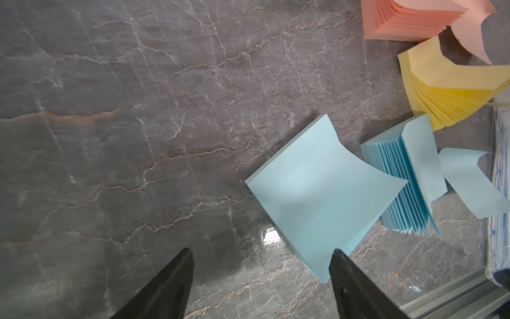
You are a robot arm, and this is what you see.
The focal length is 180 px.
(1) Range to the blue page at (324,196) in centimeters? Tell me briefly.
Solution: Around 12.5 centimeters.
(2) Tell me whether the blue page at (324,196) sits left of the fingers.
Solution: no
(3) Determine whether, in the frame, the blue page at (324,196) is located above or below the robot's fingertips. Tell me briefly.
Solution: In the frame, the blue page at (324,196) is above the robot's fingertips.
